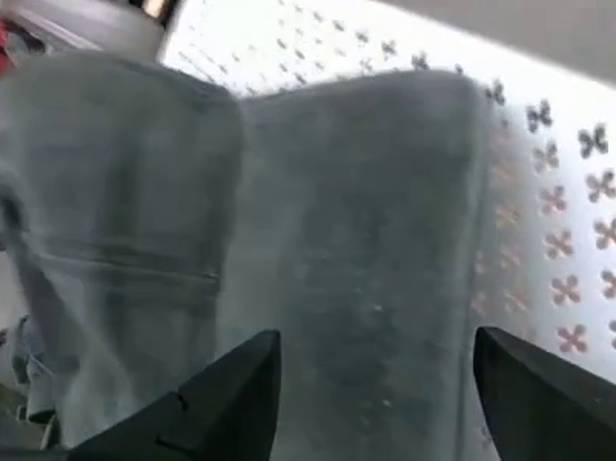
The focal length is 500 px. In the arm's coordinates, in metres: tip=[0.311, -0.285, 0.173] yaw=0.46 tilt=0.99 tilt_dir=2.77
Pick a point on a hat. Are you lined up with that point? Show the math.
Hat: pixel (294, 260)
Spot straight below the gripper: (429, 355)
Offset right in the image ≈ -0.039 m
Offset up in the image ≈ 0.030 m
Image right, in the arm's axes = (cos(yaw), sin(yaw)) = (cos(0.46), sin(0.46)) = (0.896, 0.444)
Image up, in the arm's axes = (-sin(yaw), cos(yaw)) = (-0.444, 0.896)
Move = offset right × image right + offset up × image up = -0.039 × (0.896, 0.444) + 0.030 × (-0.444, 0.896) = (-0.048, 0.010) m
New position = tip + move = (0.311, -0.285) + (-0.048, 0.010) = (0.263, -0.275) m
Length of the move = √((-0.048)² + 0.010²) = 0.049 m
Lined up (within 0.02 m)? 0.049 ≥ 0.02, so no
